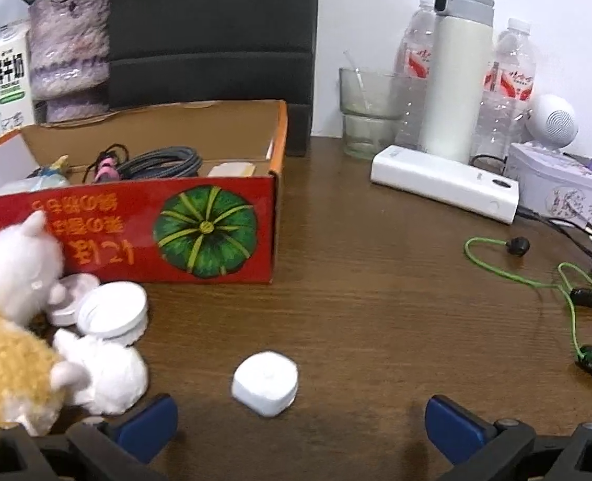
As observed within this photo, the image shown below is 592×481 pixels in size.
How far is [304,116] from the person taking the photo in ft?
1.45

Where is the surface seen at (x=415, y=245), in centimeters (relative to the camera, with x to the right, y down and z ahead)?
(9.3, 0.3, 29.3)

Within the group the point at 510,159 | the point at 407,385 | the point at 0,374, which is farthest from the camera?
the point at 510,159

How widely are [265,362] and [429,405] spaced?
79mm

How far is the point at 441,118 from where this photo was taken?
0.40m

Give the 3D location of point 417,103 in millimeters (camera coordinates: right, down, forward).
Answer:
(150, -177, 454)

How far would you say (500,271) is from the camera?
0.867 ft

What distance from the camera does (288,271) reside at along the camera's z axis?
0.25m

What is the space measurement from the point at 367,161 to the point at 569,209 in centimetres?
24.6

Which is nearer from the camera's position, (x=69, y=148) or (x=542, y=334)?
(x=542, y=334)

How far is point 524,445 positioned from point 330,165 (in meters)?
0.40

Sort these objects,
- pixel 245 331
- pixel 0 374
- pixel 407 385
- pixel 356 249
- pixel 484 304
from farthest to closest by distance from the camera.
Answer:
pixel 356 249 > pixel 484 304 > pixel 245 331 > pixel 407 385 > pixel 0 374

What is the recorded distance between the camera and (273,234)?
0.721 ft

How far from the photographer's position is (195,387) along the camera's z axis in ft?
0.56

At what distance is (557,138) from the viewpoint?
45.9cm

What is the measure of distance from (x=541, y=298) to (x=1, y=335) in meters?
0.32

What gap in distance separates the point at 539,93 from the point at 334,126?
334 mm

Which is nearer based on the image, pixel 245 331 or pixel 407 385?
pixel 407 385

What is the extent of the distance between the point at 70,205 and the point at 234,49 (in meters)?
0.30

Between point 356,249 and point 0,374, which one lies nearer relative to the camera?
point 0,374

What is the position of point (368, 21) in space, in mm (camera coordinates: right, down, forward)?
(97, -315, 482)

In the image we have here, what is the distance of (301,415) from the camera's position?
0.16 metres

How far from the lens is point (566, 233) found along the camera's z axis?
1.008 feet
